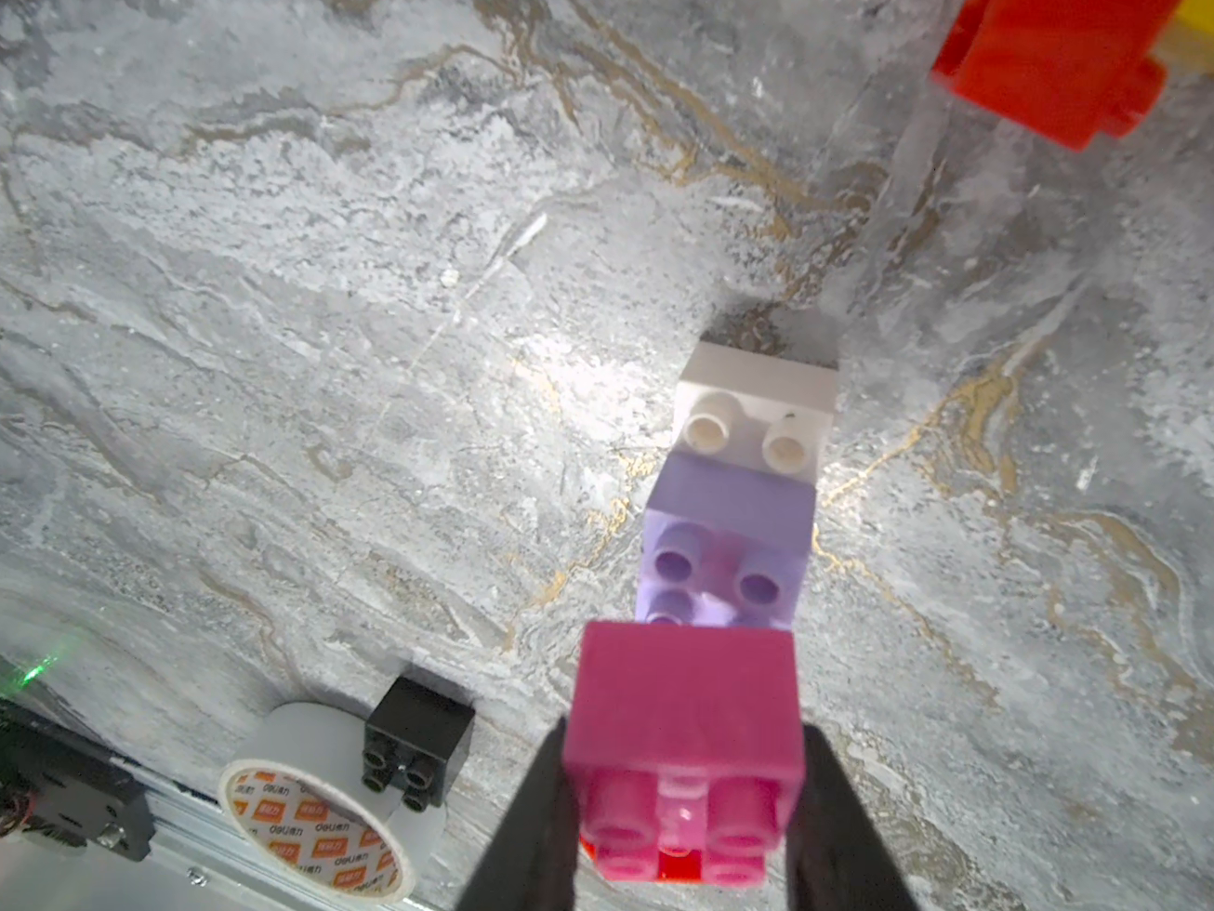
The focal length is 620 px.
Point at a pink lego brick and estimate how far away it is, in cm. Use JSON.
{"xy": [682, 752], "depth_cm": 7.9}
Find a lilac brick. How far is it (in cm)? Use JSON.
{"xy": [726, 520], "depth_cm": 12.1}
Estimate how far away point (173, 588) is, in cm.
23.8
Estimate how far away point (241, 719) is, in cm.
27.4
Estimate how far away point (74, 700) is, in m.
0.305
